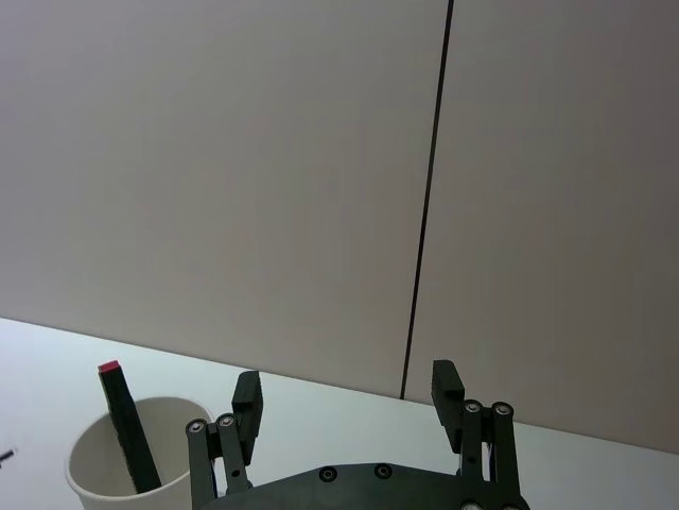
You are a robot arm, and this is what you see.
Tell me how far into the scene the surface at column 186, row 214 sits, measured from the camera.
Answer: Maybe 20.8 inches.
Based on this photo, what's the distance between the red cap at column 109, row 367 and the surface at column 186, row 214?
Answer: roughly 9.6 inches
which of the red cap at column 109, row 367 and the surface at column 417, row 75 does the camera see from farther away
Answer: The surface at column 417, row 75 lies farther out.
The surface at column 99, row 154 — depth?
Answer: Roughly 20.7 inches from the viewpoint.
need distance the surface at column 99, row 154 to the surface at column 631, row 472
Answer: Around 29.5 inches, point to point.
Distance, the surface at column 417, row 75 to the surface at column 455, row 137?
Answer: Somewhere around 2.9 inches.
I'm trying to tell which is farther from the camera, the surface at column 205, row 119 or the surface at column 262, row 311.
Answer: It would be the surface at column 262, row 311.
